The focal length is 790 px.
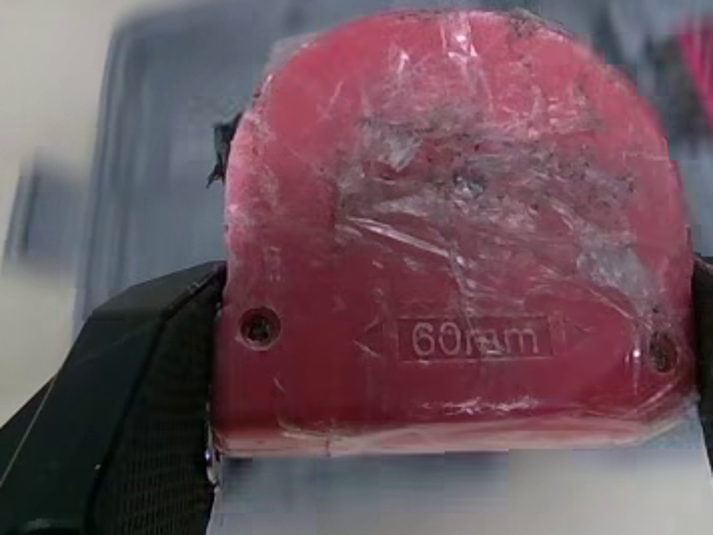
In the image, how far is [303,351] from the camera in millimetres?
91

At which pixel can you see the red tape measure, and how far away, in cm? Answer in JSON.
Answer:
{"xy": [449, 237], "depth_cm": 9.4}

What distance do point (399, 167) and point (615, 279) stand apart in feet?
0.10

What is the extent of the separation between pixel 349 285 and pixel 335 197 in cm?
1.1

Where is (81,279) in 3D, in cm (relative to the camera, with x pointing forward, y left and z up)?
(23.6, 8.1, -0.3)

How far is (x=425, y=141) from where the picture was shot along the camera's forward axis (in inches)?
3.84

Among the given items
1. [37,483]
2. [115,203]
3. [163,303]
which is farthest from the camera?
[115,203]

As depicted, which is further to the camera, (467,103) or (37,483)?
(467,103)

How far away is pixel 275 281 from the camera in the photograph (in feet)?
0.30

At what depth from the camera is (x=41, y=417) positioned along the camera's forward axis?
0.224 ft

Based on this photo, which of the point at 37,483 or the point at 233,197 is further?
the point at 233,197

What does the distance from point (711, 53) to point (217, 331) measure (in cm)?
21.3

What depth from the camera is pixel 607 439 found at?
96 millimetres

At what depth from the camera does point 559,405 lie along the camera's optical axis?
9.1 centimetres

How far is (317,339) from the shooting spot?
0.09m

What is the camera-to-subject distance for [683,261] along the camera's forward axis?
0.310 ft

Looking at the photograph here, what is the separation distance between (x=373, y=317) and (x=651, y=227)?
3.6 centimetres

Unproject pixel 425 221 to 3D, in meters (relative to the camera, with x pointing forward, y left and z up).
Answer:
(0.094, -0.008, 0.006)
